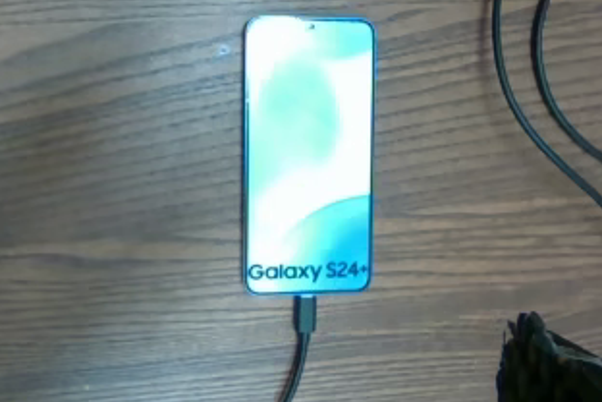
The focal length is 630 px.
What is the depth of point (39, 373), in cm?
35.3
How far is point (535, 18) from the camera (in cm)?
38.0
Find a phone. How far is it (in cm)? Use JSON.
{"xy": [309, 55], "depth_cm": 35.5}
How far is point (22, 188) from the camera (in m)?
0.35
